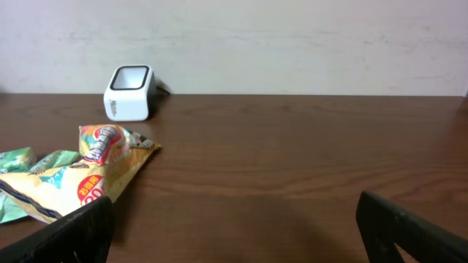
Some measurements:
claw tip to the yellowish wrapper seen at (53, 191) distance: 0.22m
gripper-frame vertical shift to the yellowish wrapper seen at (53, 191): 0.08m down
